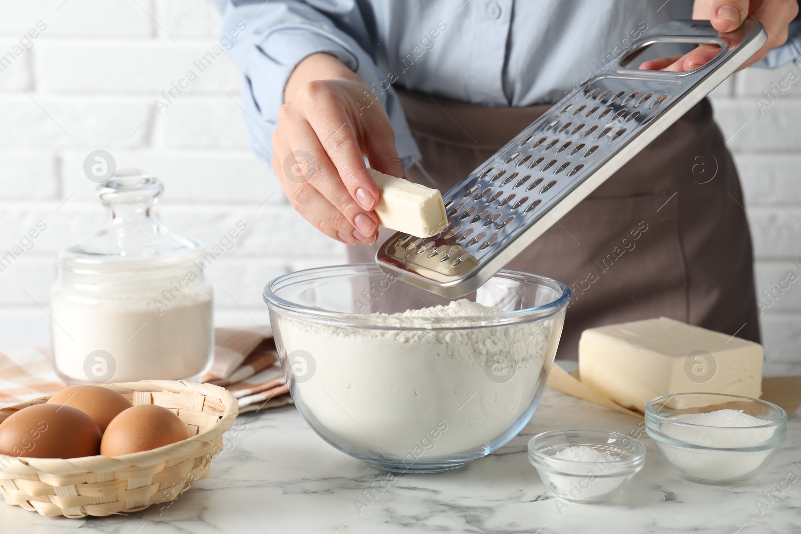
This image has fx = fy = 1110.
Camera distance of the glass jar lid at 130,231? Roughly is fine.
89 centimetres.
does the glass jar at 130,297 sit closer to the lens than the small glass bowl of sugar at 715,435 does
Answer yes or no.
No.
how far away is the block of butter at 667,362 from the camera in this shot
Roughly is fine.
80 centimetres.
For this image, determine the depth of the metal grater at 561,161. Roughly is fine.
71 centimetres.
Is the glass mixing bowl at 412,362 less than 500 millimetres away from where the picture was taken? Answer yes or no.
No.
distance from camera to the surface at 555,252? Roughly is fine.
108 centimetres.
